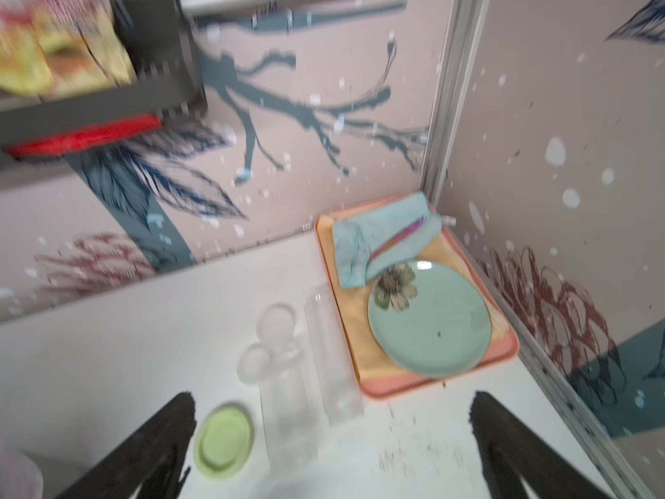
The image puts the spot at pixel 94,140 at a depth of 28.5 cm.
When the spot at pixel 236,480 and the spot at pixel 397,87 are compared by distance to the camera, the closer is the spot at pixel 236,480.
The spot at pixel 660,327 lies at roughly 32.0 cm from the camera.
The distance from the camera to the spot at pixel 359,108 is 51.9 cm.
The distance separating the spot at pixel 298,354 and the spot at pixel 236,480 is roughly 17.3 cm.
